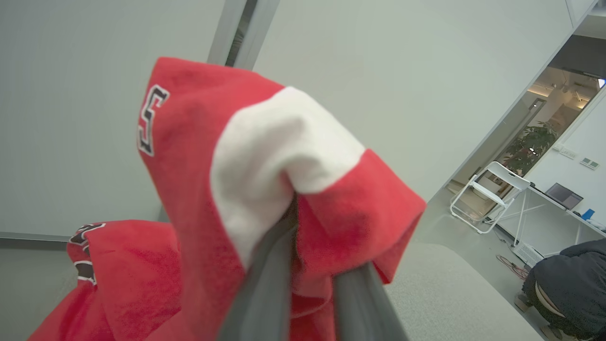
**Question:** Which of these is closer to the viewer: the surface at (494, 74) or the surface at (139, 75)?
**Answer:** The surface at (139, 75) sits closer.

**Question:** I'm checking: the surface at (464, 289) further than 28 centimetres from the camera?
**Answer:** yes

**Question:** Am I right that the surface at (60, 119) is closer to the camera than the surface at (542, 112), or not?
**Answer:** yes

**Question:** What depth would a depth sensor at the camera report for the surface at (102, 303) in cm? Round it.
**Answer:** Estimated at 18 centimetres.

**Question:** In this picture, how far from the camera is the surface at (557, 106) in cm? Round it.
**Answer:** Estimated at 331 centimetres.

**Question:** Say how far the surface at (60, 119) is from the surface at (464, 289). Give it in cm. Round it.
**Answer:** I'd say 100 centimetres.

